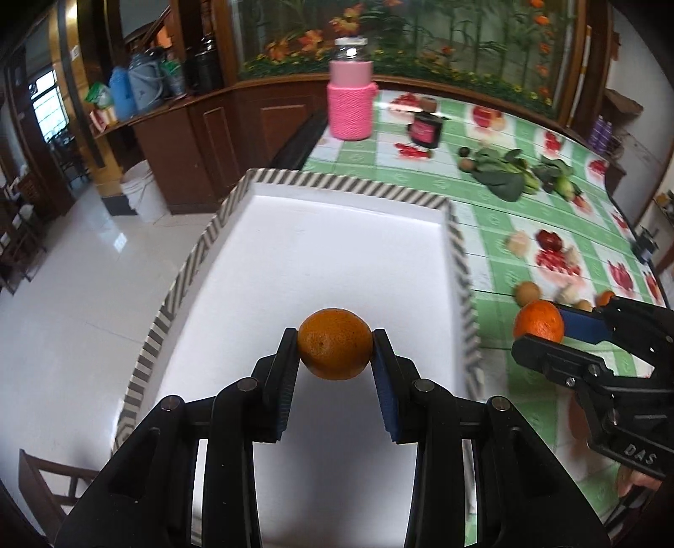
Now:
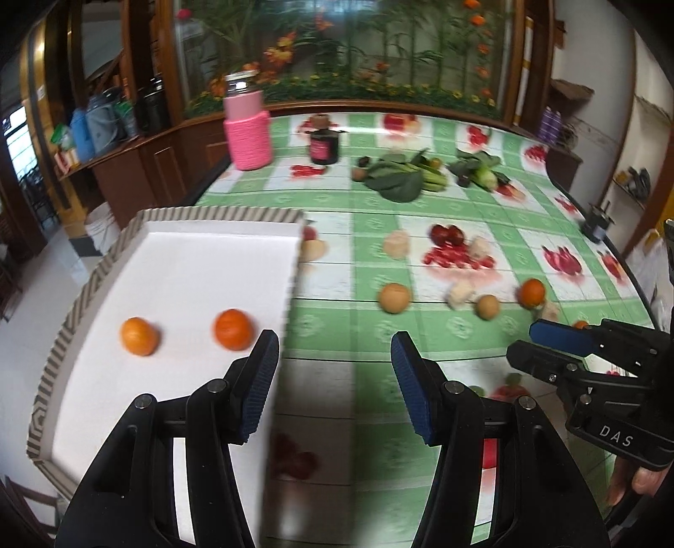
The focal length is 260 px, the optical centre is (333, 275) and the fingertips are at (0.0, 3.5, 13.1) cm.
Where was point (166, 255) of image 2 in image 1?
[281, 224]
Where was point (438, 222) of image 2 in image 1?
[540, 226]
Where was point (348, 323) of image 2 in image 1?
[495, 314]
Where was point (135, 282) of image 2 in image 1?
[251, 253]
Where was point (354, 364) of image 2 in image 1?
[505, 351]
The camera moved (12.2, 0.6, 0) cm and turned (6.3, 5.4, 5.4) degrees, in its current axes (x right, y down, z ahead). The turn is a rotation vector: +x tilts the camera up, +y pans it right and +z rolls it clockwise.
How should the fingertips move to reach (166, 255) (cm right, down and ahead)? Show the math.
Same point in image 1: (281, 224)
Lens distortion: too large to triangulate
Depth: about 25.7 cm
Right of the camera: about -19.5 cm
Down from the camera: about -2.3 cm
From the fingertips = (right, down, depth) - fingertips = (-19.5, -2.3, 25.7) - (0.0, 3.5, 13.1) = (-19.5, -5.8, 12.6) cm
Is that point where the fingertips would close? no
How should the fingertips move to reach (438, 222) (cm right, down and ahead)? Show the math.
Same point in image 1: (540, 226)
Lens distortion: too large to triangulate
Depth: about 31.5 cm
Right of the camera: about 13.7 cm
Down from the camera: about -7.0 cm
From the fingertips = (right, down, depth) - fingertips = (13.7, -7.0, 31.5) - (0.0, 3.5, 13.1) = (13.7, -10.5, 18.4) cm
Is that point where the fingertips would close? no
